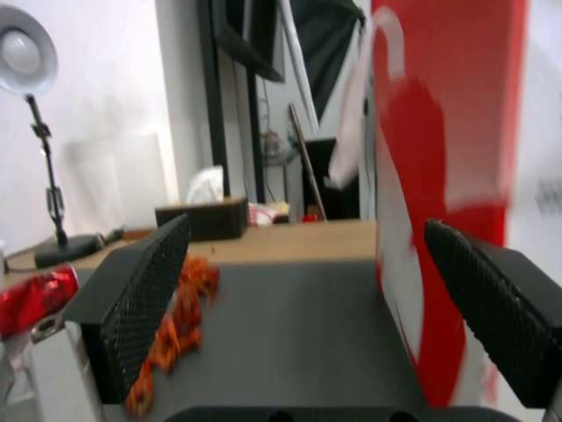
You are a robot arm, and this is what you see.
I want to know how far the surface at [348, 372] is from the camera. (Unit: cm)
Maybe 30.9 centimetres.
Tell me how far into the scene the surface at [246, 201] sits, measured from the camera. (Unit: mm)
It's roughly 826 millimetres from the lens.
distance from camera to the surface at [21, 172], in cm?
The surface at [21, 172] sits about 94.5 centimetres away.
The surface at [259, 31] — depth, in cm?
109.5 centimetres or so.
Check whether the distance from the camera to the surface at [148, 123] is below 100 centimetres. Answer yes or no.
yes
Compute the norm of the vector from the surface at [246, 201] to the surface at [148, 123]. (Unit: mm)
Looks like 349 millimetres.
